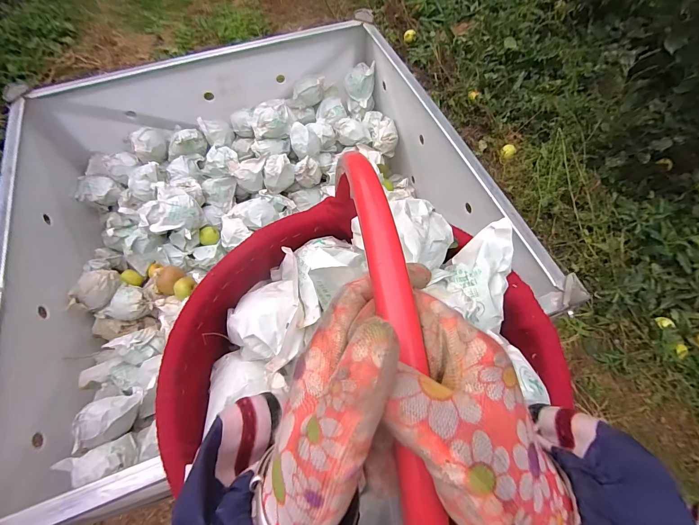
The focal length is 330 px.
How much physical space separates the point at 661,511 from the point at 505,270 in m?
0.247

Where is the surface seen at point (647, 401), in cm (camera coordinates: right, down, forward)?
(110.2, 51.2, 122.4)

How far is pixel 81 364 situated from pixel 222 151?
25.60 inches

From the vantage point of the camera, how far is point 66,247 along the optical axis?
34.44 inches

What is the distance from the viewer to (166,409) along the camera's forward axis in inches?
12.31

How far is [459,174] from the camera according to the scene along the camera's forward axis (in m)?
0.809

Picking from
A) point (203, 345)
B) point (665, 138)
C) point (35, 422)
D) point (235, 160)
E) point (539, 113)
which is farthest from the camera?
point (539, 113)

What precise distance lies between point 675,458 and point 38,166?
2.175m

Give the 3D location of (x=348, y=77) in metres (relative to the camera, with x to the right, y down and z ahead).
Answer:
(-0.004, -0.627, 1.127)

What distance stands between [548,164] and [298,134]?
1301 mm

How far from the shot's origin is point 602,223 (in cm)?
139.3

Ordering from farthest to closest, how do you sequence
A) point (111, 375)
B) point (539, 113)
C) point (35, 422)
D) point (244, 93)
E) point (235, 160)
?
point (539, 113)
point (244, 93)
point (235, 160)
point (111, 375)
point (35, 422)

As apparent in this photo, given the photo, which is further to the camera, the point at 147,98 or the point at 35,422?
the point at 147,98

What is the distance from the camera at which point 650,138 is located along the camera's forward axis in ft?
4.677

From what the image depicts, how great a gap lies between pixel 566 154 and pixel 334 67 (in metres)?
1.076

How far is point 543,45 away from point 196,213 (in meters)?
2.370

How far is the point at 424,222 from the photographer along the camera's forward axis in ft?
1.063

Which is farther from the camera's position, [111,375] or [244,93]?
[244,93]

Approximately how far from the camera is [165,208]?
0.862 m

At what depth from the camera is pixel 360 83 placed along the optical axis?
3.615 ft

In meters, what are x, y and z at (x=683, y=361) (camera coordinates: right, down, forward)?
(1.242, 0.367, 1.231)

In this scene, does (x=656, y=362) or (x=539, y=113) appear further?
(x=539, y=113)

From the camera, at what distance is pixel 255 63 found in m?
1.064
